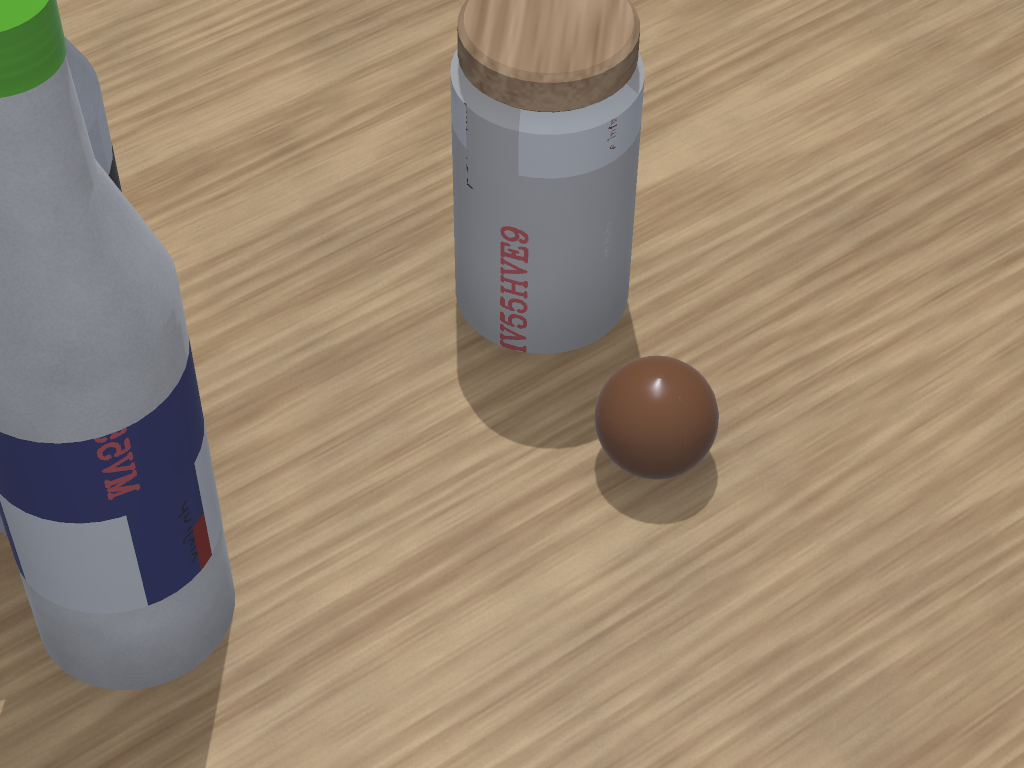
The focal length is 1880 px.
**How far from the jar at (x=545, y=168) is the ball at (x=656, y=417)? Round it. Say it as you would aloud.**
Eight centimetres

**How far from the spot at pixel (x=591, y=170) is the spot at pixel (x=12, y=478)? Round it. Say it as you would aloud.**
Twenty centimetres

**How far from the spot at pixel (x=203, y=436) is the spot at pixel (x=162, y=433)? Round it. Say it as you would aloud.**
Three centimetres

